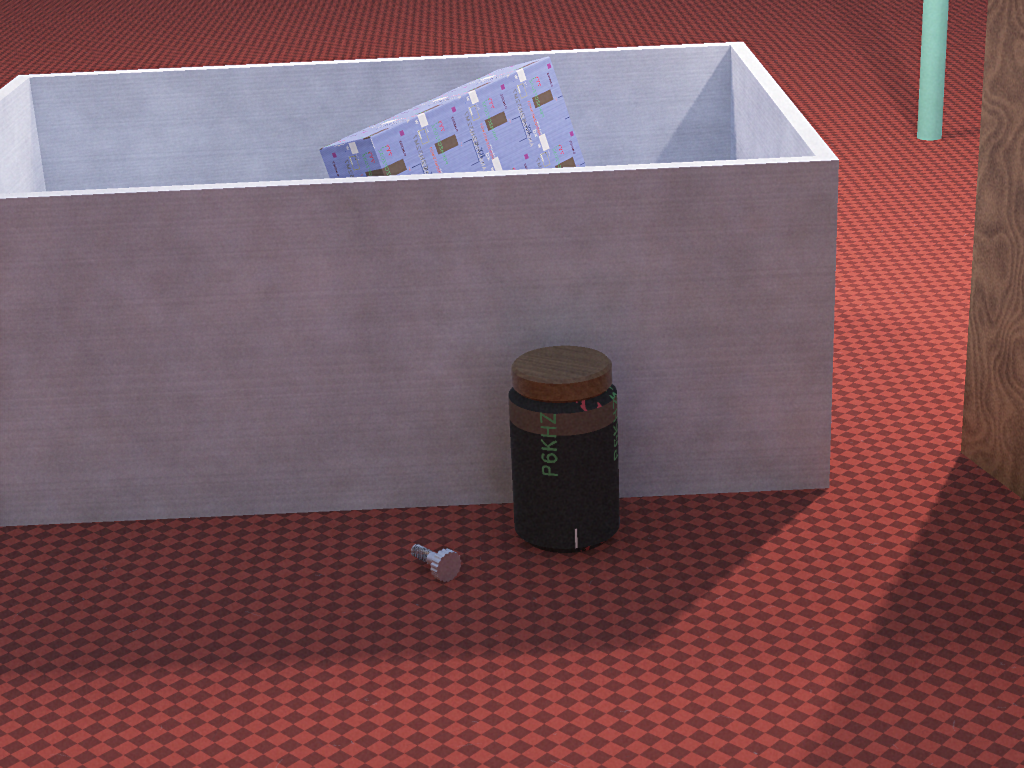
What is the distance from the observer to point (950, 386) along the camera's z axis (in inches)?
49.66

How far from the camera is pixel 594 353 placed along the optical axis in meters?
1.032

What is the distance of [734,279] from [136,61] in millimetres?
1806

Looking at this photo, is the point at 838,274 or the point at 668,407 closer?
the point at 668,407

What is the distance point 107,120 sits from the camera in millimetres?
1401

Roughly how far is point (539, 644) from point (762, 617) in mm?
128

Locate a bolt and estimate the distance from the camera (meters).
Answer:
[439,562], 1.000 meters

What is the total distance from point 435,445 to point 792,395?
9.12 inches

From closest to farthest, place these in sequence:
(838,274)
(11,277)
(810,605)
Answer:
(810,605) < (11,277) < (838,274)

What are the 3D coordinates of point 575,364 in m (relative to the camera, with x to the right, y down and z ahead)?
(0.038, -0.012, 1.015)

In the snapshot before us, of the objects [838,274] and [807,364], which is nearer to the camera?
[807,364]

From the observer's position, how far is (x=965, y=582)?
3.222 feet

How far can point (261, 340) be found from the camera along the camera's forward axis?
1.062m

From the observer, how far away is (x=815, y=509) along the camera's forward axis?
42.48 inches

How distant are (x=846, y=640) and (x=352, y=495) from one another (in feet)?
1.129

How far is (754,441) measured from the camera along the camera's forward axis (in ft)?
3.590

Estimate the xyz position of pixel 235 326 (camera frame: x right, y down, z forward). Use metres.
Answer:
(-0.173, -0.036, 1.059)

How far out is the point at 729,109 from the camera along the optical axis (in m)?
1.407
